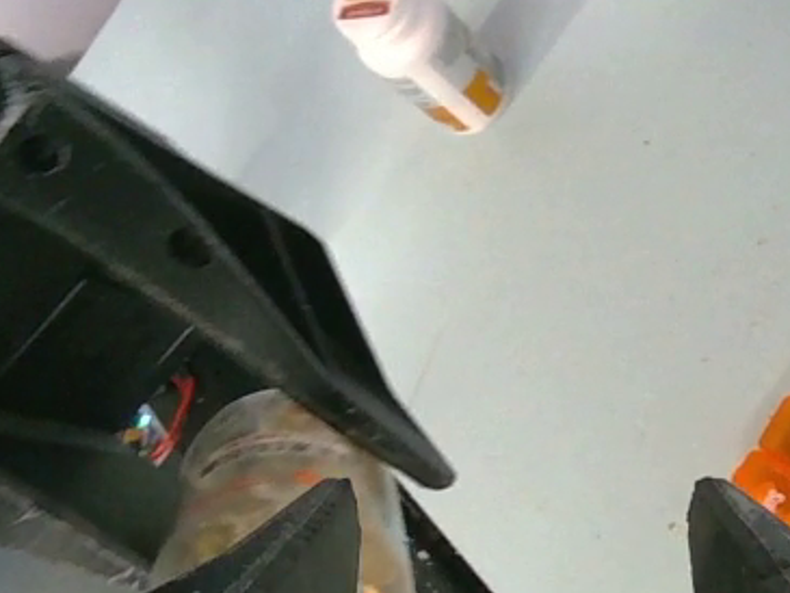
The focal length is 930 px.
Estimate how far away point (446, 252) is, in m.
0.526
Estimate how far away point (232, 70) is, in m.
0.630
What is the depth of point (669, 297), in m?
0.461
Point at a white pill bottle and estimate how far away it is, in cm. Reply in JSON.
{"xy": [414, 42], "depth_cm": 45.2}
